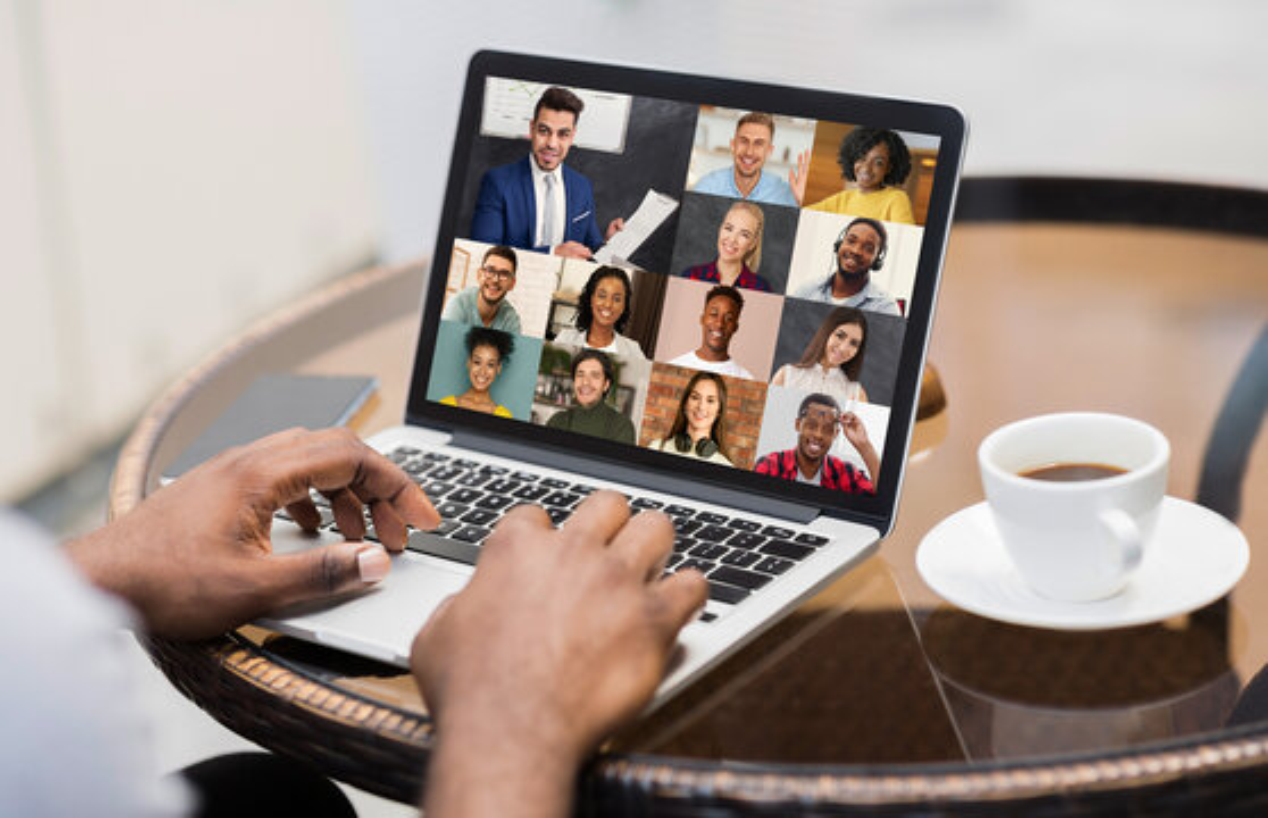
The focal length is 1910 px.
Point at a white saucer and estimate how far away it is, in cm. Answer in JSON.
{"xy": [1146, 598], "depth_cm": 82.9}
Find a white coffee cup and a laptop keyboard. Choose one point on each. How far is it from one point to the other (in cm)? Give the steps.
White coffee cup: at (1078, 510), depth: about 80.8 cm
Laptop keyboard: at (510, 487), depth: about 96.5 cm
Gap across the image: about 25.1 cm
Depth gap = 96.5 - 80.8 = 15.7 cm
Straight-line distance = sqrt(gap across the image^2 + depth gap^2) = sqrt(25.1^2 + 15.7^2) = 29.6 cm
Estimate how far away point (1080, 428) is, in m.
0.87
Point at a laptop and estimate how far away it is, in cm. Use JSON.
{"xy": [664, 332], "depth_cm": 96.7}
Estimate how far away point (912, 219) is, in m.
0.92
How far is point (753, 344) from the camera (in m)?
0.95
